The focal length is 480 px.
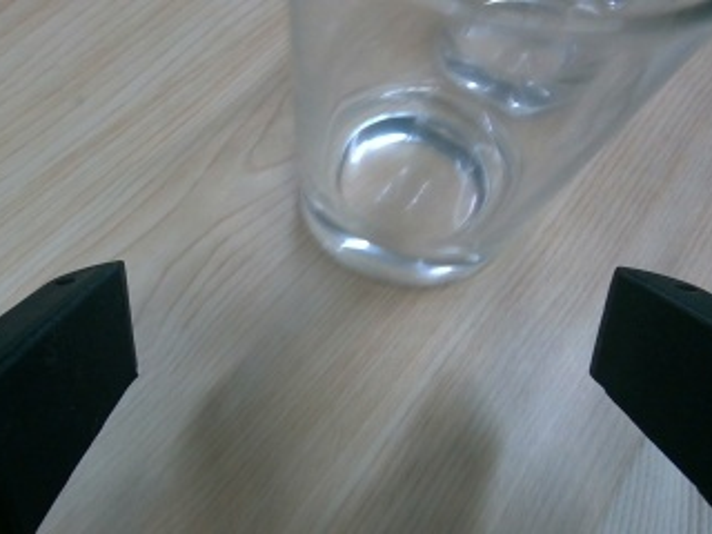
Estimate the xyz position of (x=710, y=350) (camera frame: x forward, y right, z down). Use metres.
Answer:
(0.074, 0.051, 0.012)

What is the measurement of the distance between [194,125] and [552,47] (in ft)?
0.43

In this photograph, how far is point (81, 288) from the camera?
72 millimetres

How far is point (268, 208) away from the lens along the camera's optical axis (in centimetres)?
14.3

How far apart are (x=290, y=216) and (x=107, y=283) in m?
0.07

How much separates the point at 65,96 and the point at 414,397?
14.5 centimetres

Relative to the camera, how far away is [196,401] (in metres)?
0.12

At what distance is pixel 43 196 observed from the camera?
0.14m

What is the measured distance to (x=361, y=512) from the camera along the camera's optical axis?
0.363 ft

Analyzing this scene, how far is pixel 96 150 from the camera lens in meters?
0.14

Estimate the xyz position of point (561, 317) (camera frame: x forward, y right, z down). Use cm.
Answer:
(13.9, 5.7, 1.4)

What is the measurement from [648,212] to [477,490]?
0.10 metres

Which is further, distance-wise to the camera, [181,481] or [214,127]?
[214,127]

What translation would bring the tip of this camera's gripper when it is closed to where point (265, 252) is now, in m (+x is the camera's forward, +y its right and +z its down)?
(0.022, -0.026, -0.012)

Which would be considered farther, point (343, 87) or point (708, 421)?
point (343, 87)

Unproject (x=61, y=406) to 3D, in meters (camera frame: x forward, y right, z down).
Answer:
(0.065, -0.042, 0.020)

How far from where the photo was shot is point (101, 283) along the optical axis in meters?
0.07

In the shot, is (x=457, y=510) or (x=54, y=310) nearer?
(x=54, y=310)

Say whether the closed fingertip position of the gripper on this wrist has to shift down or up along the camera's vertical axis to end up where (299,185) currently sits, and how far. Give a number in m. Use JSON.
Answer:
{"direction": "up", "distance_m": 0.032}

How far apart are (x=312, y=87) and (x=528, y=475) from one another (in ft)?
0.43

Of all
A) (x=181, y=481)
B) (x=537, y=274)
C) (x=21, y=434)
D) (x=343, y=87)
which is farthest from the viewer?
(x=343, y=87)

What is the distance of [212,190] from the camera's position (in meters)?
0.14

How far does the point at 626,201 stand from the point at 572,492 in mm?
92

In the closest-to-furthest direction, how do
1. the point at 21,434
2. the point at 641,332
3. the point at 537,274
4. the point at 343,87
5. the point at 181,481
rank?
1. the point at 21,434
2. the point at 641,332
3. the point at 181,481
4. the point at 537,274
5. the point at 343,87

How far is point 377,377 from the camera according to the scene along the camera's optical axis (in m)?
0.12

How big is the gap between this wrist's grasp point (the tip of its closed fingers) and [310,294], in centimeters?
2.3

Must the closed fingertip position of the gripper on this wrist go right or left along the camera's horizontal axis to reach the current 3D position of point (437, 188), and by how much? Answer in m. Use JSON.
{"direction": "right", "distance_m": 0.024}
